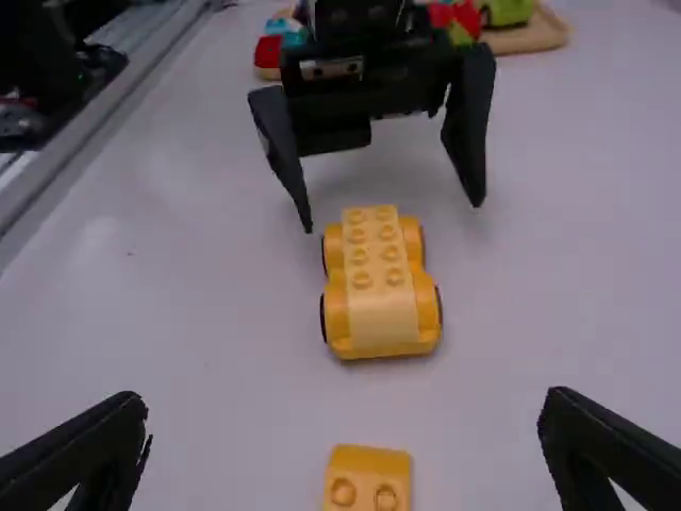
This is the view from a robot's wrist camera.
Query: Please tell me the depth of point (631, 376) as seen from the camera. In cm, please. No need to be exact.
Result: It's about 19 centimetres away.
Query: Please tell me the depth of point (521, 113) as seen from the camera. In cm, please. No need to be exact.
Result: It's about 38 centimetres away.
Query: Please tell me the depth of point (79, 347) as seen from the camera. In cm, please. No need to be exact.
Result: It's about 24 centimetres away.
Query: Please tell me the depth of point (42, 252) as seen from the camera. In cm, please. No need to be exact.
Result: It's about 31 centimetres away.
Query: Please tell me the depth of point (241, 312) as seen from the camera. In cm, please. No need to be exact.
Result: It's about 25 centimetres away.
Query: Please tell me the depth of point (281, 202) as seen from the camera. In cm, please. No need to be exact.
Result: It's about 32 centimetres away.
